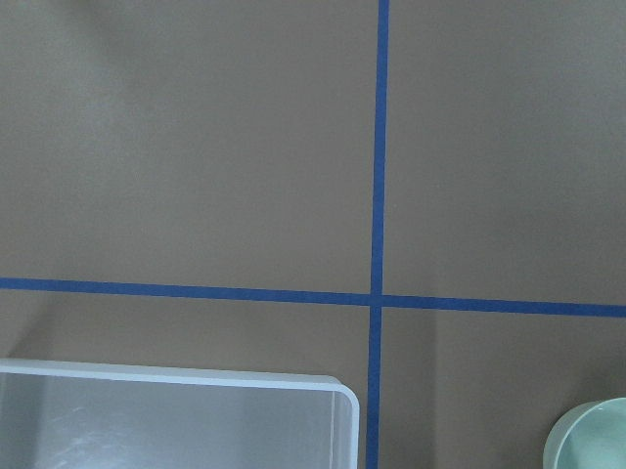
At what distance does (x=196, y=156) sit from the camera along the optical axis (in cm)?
41.7

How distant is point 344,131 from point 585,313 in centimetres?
25.7

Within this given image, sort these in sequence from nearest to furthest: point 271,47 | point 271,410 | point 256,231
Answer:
point 271,410 < point 256,231 < point 271,47

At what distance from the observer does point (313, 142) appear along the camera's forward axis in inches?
16.27

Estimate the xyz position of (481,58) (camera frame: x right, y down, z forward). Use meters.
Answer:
(0.154, -0.165, 0.417)

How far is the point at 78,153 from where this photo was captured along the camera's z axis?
42.3 centimetres

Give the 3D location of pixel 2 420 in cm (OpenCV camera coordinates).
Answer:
(-26.7, 15.8, 38.8)

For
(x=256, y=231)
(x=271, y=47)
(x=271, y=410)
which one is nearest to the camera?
(x=271, y=410)

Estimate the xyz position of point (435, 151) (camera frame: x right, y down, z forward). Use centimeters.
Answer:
(10.9, -7.6, 40.6)

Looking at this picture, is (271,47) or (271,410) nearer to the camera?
(271,410)

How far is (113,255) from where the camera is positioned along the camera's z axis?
0.407 m

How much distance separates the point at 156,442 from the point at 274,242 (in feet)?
0.634

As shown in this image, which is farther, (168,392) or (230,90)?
(230,90)

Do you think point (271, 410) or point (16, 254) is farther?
point (16, 254)

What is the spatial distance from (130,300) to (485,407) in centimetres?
31.4

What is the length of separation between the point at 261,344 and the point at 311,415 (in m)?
0.072

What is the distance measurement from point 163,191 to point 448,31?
301mm

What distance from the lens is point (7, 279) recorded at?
408mm

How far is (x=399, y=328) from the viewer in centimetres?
38.4

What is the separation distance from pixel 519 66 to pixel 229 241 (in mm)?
308

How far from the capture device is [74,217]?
0.414m

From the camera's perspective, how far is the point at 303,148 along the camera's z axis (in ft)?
1.354

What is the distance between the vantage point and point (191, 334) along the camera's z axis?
392mm
